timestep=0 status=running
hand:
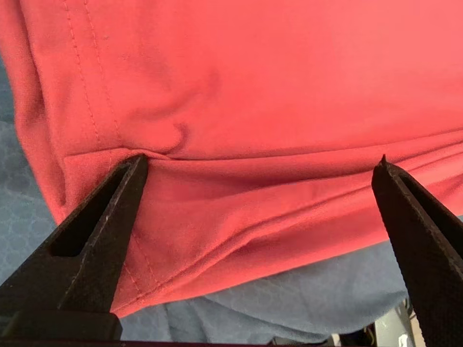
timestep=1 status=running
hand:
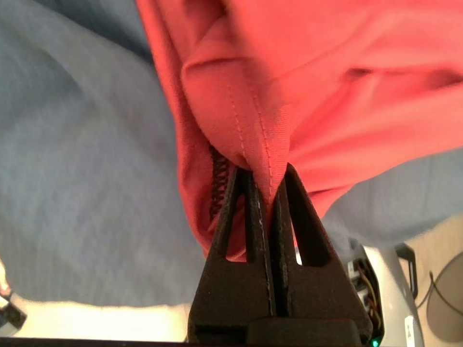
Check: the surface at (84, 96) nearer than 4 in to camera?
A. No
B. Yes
A
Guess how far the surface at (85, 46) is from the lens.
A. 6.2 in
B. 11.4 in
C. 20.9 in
A
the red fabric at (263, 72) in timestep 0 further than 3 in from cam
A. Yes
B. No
A
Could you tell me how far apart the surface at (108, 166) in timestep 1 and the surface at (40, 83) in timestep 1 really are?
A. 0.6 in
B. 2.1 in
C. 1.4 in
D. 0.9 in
B
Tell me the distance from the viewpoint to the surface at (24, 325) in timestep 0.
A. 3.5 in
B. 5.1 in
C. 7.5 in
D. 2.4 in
D
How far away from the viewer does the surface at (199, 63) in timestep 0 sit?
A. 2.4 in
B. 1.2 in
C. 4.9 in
C
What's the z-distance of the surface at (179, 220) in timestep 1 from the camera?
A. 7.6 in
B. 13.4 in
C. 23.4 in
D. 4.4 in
A
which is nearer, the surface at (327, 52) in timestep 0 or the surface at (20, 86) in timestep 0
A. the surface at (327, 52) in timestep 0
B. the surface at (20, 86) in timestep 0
B
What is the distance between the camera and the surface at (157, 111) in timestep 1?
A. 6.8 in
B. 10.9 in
A
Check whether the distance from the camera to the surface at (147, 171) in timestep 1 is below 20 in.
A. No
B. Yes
B
